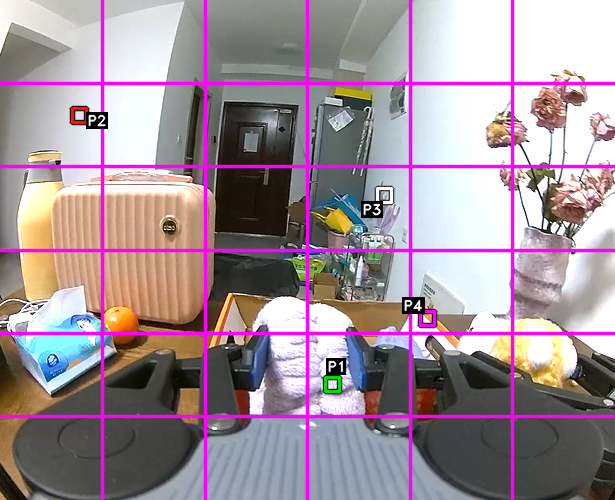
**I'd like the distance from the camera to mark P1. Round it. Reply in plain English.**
Mark P1 sits 0.13 m from the camera.

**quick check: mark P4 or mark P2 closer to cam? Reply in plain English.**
Of the two, mark P4 and mark P2, the one nearest the camera is mark P4.

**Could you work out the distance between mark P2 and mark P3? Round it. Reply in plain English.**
The straight-line distance between mark P2 and mark P3 is 3.03 m.

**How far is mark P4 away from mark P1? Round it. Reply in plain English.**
The Euclidean distance from mark P4 to mark P1 measures 0.39 m.

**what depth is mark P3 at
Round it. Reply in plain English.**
Mark P3 has a depth from the camera of 2.37 m.

